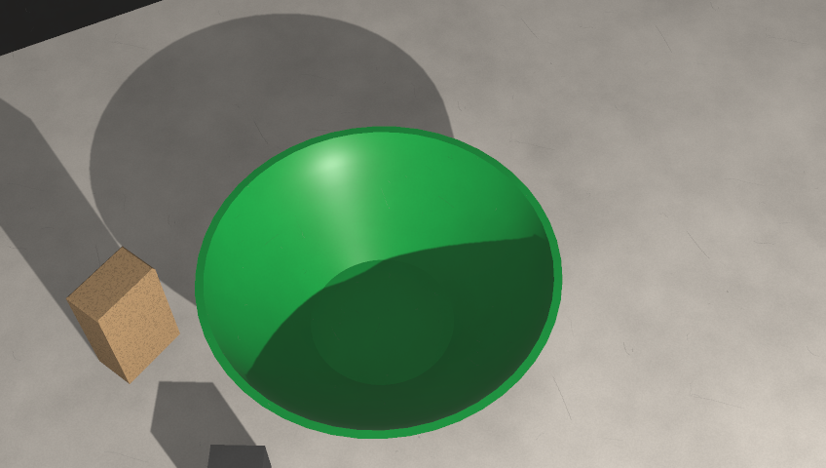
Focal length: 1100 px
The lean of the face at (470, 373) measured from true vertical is 46 deg.
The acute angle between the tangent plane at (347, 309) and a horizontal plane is 0 deg.
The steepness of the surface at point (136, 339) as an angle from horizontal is 90 deg.
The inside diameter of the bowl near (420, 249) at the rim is 16.1 cm.
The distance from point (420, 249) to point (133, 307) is 14.8 cm.
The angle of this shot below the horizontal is 56 deg.
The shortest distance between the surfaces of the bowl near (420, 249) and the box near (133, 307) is 1.6 cm.
